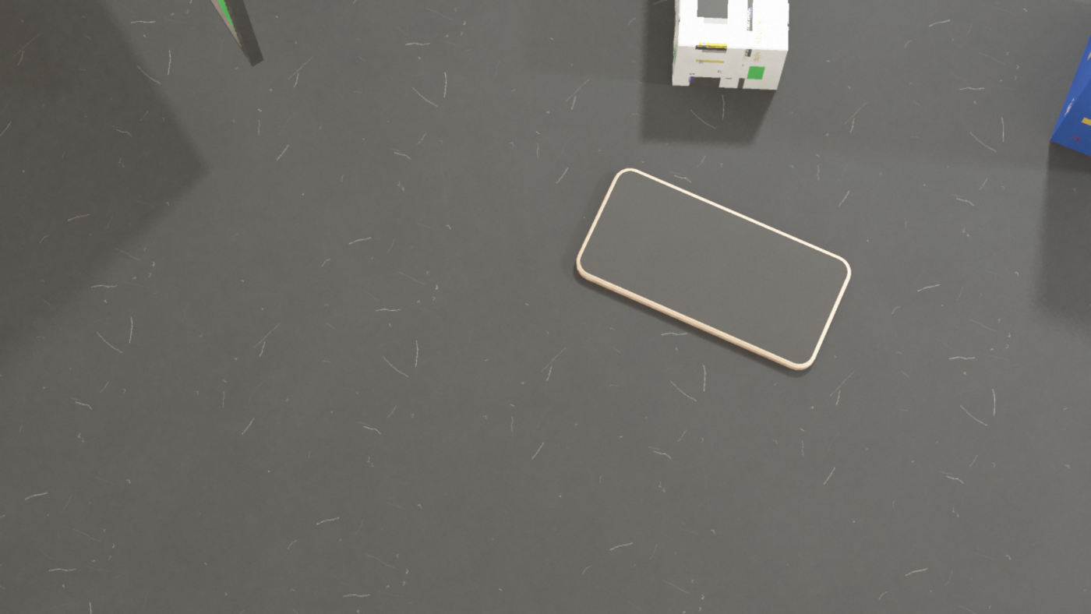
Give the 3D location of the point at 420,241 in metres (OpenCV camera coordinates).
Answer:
(-0.078, -0.041, 1.335)

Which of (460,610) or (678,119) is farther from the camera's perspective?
(678,119)

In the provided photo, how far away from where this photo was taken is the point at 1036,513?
128.8 cm

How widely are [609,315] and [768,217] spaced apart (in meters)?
0.119

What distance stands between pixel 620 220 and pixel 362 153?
0.170 metres

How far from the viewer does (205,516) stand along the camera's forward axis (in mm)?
1289

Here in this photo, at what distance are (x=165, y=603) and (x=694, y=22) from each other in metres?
0.475

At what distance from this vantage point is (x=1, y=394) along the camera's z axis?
1.310 metres

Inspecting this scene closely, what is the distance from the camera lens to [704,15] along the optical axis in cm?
130.2

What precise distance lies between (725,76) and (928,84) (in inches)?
5.22

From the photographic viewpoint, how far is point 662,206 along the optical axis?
133.2 cm

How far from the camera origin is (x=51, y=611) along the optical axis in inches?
50.17

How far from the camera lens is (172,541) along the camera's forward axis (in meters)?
1.285

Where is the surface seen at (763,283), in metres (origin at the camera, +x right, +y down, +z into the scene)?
(0.135, -0.015, 1.319)

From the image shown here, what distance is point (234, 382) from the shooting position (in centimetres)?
131.1

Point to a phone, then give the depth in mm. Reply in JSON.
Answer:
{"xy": [714, 269], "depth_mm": 1321}
